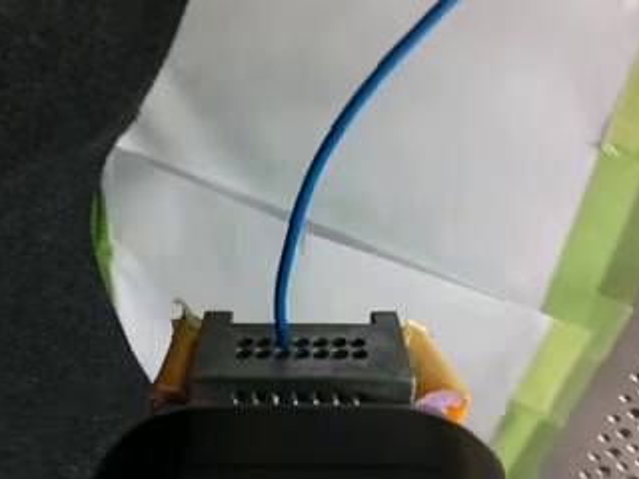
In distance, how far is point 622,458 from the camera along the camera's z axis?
0.45 metres

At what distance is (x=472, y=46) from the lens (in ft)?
1.21

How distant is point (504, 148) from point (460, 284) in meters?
0.10

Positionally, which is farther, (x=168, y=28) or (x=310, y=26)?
(x=168, y=28)

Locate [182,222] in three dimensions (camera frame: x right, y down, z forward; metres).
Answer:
(-0.119, -0.015, 0.516)

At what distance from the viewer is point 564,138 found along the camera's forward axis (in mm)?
372

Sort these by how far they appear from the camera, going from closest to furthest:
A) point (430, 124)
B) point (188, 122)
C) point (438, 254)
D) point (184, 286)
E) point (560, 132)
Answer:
point (560, 132) < point (430, 124) < point (438, 254) < point (188, 122) < point (184, 286)

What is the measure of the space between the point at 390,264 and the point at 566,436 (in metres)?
0.18

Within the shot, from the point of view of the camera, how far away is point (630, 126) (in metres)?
0.36

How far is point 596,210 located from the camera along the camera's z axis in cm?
38.2

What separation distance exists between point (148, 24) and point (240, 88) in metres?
0.08

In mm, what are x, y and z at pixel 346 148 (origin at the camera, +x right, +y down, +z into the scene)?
(19, -64, 429)

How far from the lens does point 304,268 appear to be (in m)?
0.48

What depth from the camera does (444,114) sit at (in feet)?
1.29

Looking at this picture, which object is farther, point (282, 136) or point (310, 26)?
point (282, 136)

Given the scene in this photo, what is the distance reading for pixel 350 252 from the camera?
0.46 meters

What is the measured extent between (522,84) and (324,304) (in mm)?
226

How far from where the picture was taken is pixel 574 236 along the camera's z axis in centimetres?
39.4

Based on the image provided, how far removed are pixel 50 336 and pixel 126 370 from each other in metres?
0.11

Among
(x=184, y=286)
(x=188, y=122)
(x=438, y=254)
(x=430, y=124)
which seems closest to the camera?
(x=430, y=124)

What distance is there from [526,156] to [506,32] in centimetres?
7.5

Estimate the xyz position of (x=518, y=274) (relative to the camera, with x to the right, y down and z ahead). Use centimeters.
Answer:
(13.6, 2.4, 41.8)

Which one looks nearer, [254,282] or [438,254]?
[438,254]
